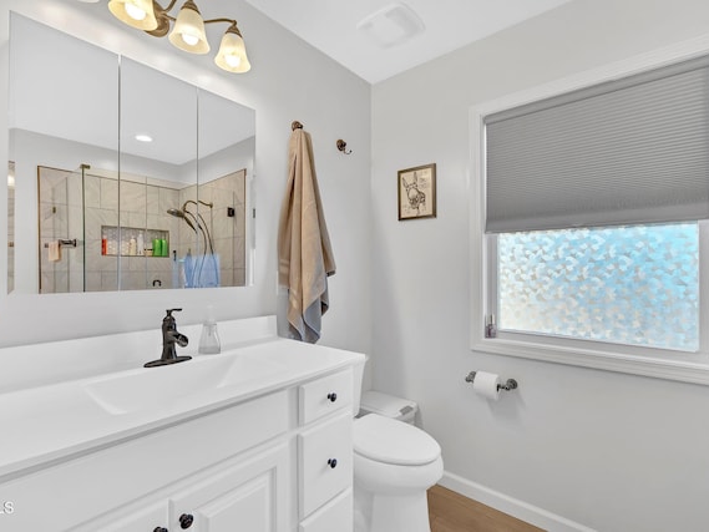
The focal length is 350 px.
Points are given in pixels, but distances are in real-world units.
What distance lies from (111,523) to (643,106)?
218 centimetres

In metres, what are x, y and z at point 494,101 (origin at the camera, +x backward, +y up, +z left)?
(-1.83, 0.84, -0.71)

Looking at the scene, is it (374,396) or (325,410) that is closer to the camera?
(325,410)

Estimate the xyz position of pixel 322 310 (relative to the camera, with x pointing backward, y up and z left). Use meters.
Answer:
(-1.78, -0.23, 0.17)

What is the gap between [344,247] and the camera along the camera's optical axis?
82.5 inches

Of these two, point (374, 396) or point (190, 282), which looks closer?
point (190, 282)

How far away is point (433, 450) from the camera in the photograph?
4.76 ft

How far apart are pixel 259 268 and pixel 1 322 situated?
875mm

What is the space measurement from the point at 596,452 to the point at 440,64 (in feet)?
6.84

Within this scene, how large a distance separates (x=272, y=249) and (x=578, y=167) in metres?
1.45

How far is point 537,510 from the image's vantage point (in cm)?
169

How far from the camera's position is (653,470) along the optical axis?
1441 millimetres

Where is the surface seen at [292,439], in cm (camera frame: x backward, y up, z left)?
(-104, -51, 19)

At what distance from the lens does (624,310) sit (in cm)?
156

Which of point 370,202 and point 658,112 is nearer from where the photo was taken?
point 658,112

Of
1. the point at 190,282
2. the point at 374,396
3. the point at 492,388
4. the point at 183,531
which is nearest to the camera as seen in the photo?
the point at 183,531

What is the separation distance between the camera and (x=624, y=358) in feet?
4.92

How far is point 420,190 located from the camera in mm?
2078

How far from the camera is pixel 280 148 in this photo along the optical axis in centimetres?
173

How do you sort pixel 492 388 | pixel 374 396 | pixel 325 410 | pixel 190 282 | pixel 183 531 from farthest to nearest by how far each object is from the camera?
pixel 374 396, pixel 492 388, pixel 190 282, pixel 325 410, pixel 183 531

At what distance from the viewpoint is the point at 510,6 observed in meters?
1.65

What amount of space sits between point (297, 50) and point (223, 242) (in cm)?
110

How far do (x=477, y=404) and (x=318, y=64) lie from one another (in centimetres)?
202
